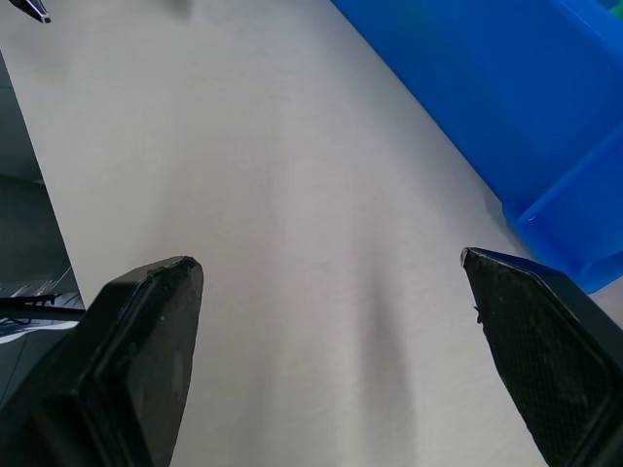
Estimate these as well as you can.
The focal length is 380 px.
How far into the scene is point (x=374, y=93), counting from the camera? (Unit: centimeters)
Approximately 20.8 centimeters.

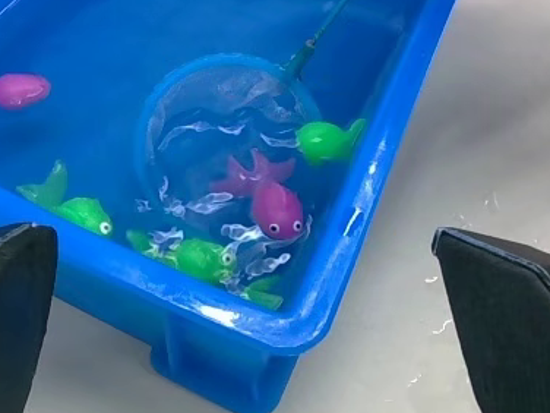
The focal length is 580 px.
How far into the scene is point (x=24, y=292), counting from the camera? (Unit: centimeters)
Approximately 8.0 centimeters.

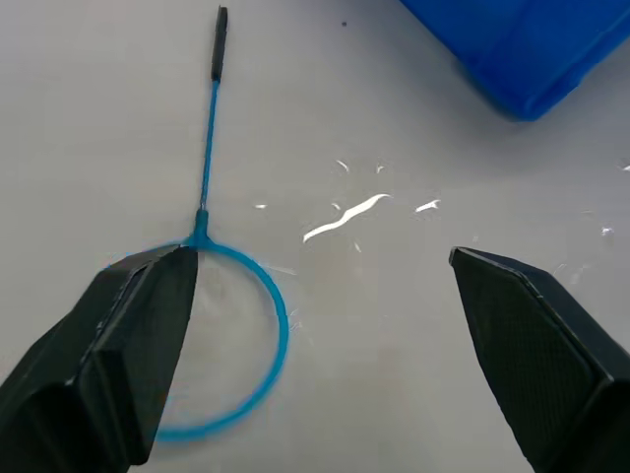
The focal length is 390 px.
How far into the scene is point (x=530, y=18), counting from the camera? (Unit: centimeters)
Approximately 15.7 centimeters.

